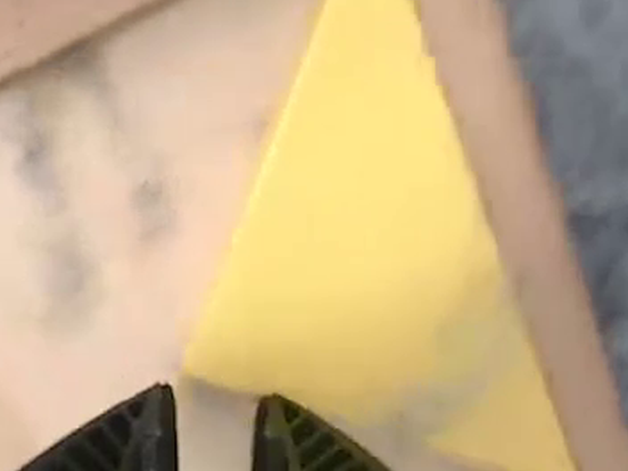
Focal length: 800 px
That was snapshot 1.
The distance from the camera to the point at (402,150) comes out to 4.8 in.
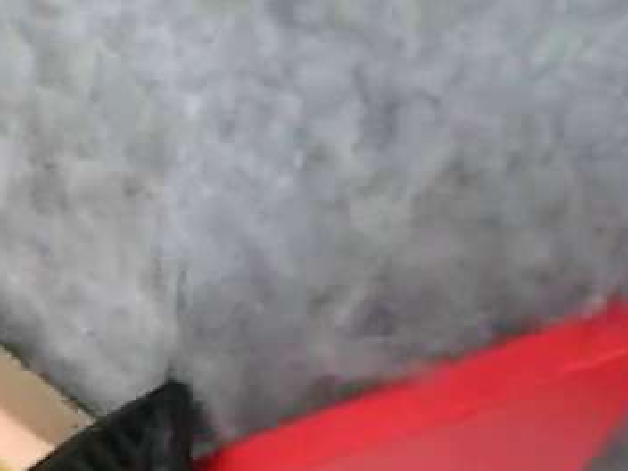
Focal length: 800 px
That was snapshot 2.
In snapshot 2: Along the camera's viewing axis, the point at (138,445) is 4.2 in out.
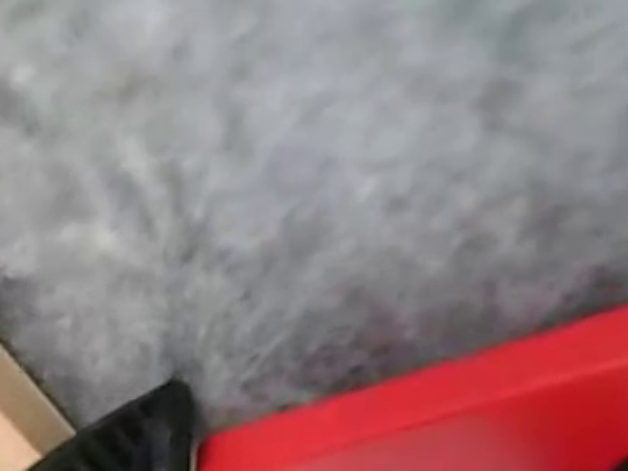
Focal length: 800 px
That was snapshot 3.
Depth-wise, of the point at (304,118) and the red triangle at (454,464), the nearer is the point at (304,118).
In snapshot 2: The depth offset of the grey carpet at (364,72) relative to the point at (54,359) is -0.9 in.
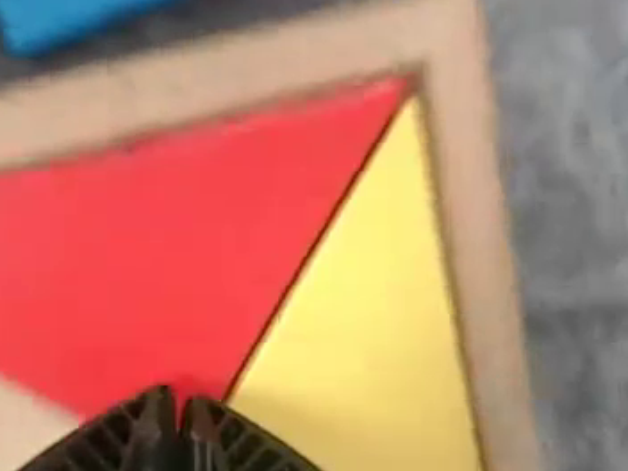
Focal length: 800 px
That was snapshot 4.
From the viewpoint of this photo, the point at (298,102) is 5.3 in away.
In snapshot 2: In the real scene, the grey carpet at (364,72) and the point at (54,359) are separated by 2.4 in, point to point.
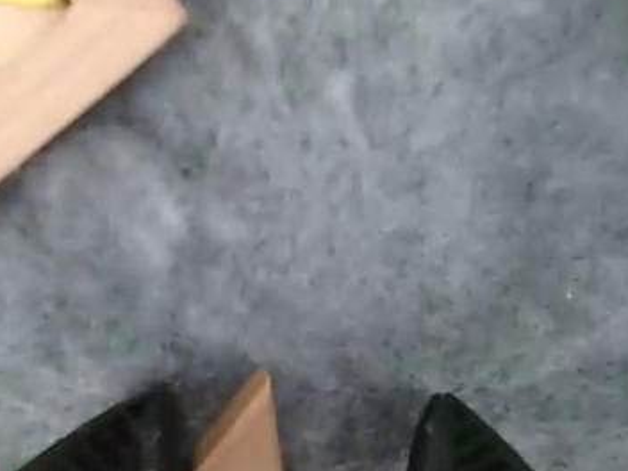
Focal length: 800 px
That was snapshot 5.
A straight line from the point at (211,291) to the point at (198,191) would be 0.6 in long.
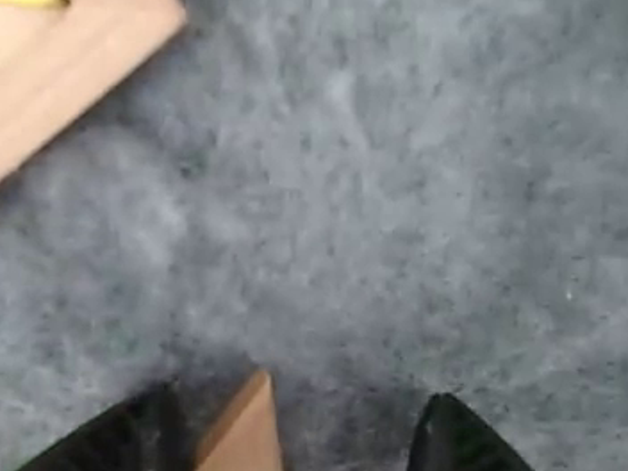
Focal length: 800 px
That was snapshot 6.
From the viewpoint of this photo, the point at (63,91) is 3.8 in away.
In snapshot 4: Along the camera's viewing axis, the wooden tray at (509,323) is 5.7 in out.
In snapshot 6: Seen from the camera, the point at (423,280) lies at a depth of 4.8 in.
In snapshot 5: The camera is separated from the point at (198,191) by 4.4 in.
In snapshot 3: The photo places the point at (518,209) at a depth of 3.7 in.
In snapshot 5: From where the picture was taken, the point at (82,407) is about 4.5 in away.
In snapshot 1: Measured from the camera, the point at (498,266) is 5.0 in away.
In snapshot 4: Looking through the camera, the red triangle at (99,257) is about 5.0 in away.
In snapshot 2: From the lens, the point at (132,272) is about 4.1 in away.
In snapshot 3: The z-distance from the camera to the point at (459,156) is 3.6 in.
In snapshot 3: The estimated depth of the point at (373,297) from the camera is 4.0 in.
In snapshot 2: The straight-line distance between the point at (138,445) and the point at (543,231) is 2.3 in.
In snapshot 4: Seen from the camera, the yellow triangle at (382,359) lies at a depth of 5.5 in.
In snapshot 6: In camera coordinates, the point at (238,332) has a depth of 4.6 in.
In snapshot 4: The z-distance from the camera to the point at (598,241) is 6.1 in.
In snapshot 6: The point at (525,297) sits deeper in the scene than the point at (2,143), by 1.2 in.
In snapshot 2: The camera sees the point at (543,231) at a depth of 3.9 in.
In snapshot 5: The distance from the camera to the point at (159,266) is 4.4 in.
